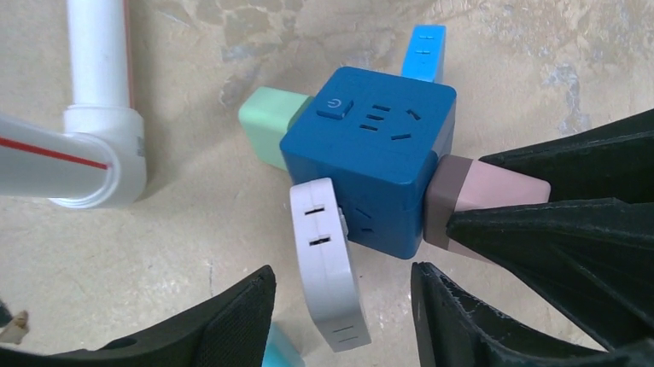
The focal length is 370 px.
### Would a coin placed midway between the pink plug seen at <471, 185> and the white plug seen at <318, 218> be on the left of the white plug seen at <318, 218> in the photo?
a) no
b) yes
a

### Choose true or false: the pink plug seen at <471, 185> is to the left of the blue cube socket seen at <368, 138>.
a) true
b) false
b

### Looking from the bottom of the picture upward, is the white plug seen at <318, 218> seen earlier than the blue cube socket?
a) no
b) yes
b

